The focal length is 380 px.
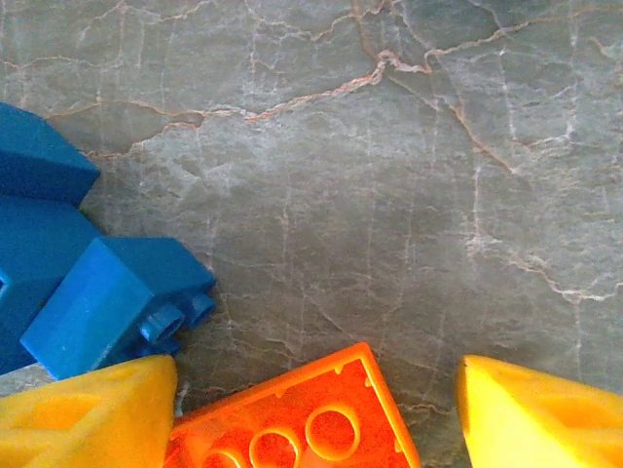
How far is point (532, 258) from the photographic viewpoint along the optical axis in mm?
94

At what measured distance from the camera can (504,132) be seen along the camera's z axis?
0.096m

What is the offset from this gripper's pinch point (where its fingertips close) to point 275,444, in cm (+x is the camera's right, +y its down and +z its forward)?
(-1.1, 2.0, 0.5)

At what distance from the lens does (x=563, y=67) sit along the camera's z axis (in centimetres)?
9.3

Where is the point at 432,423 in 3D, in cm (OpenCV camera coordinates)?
(3.0, 5.0, 9.8)

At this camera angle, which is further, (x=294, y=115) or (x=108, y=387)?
(x=294, y=115)

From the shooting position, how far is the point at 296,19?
0.107 m

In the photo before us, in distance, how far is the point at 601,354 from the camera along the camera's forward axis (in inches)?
3.56

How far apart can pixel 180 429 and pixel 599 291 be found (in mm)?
112

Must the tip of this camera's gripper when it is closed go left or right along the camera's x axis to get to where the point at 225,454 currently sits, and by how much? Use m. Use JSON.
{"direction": "left", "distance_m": 0.024}

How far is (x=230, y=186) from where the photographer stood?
11.0cm

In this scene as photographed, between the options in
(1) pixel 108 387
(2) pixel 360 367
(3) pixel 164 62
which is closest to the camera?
(1) pixel 108 387

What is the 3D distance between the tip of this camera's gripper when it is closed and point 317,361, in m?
0.008

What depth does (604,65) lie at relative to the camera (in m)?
0.091

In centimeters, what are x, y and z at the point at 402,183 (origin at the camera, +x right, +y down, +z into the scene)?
(2.3, -1.2, 10.1)

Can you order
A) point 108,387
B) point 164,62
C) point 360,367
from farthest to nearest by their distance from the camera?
point 164,62 → point 360,367 → point 108,387

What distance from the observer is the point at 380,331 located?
3.98 inches

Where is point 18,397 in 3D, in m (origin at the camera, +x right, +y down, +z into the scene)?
(-0.055, 0.031, 0.070)

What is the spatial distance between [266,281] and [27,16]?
4.71 inches

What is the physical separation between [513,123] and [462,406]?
0.071 metres

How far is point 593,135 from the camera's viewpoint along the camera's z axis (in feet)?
0.300

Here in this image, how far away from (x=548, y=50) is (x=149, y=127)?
11.2cm

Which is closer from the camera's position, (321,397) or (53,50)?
(321,397)

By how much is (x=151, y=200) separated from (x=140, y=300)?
0.044 meters

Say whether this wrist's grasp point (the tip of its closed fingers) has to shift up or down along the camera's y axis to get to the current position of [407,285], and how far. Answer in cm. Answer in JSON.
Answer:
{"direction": "up", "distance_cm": 2.1}

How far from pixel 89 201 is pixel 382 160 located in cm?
9.2

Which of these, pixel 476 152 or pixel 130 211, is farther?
pixel 130 211
